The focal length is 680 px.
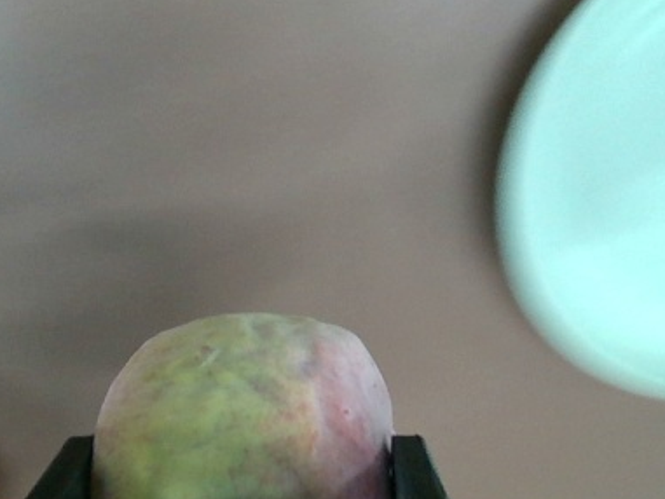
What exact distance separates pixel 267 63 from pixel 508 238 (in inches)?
5.07

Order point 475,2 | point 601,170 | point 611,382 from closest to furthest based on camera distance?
point 475,2 → point 601,170 → point 611,382

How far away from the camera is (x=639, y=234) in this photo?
0.313 metres

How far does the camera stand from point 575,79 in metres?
0.279

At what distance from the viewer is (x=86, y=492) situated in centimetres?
14.1

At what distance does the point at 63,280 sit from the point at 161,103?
104 millimetres

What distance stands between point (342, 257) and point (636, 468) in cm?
20.5

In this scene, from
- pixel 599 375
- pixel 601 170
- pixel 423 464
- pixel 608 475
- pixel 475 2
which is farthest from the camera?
pixel 608 475

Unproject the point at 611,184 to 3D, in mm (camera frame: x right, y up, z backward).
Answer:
(122, 29, -303)

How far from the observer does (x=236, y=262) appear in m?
0.323

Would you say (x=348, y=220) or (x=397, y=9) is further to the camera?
(x=348, y=220)

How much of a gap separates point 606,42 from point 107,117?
8.36 inches

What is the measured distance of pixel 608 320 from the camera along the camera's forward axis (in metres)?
0.326

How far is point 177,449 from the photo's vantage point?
0.419 ft

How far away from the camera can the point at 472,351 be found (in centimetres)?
34.7

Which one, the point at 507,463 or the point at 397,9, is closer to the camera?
the point at 397,9

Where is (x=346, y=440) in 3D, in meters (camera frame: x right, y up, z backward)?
(0.003, -0.038, -0.136)

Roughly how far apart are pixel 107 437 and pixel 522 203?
0.695ft

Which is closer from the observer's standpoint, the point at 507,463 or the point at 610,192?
the point at 610,192

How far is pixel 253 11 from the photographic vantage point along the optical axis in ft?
0.898

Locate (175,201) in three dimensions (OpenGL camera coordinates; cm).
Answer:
(-7.3, 2.2, -30.9)

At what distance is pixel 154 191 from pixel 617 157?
20.5 cm

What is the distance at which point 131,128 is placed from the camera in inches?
11.54
